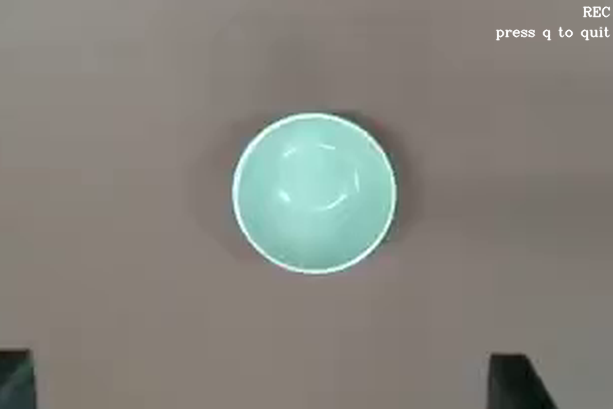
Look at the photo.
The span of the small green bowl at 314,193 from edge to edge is 5 inches.
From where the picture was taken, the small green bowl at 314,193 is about 24 inches away.
